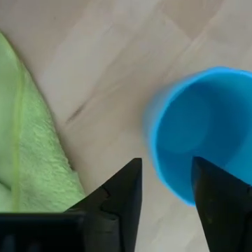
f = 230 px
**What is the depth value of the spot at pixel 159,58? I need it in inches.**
Roughly 8.5 inches.

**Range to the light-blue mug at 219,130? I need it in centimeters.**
20.2 centimeters or so.

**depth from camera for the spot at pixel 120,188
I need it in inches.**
The depth is 2.8 inches.

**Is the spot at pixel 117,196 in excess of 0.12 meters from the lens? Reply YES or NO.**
NO

